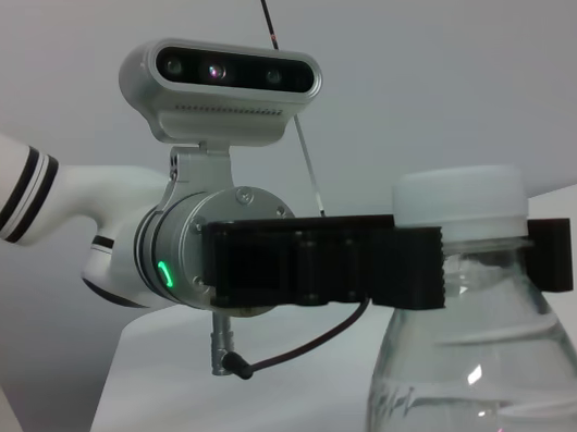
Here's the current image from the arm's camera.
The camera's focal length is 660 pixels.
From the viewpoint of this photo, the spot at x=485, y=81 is 28in away.
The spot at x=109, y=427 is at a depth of 21in.
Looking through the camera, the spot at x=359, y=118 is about 29in away.
